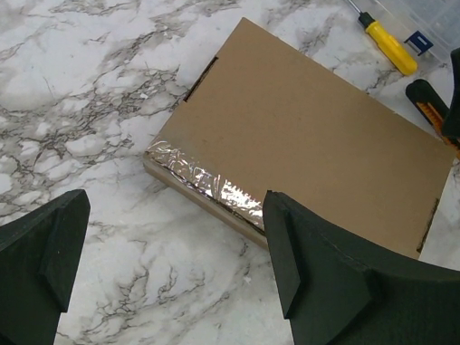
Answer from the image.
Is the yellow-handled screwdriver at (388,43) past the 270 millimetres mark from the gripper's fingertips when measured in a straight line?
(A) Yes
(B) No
A
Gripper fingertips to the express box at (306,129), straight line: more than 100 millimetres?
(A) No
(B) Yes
B
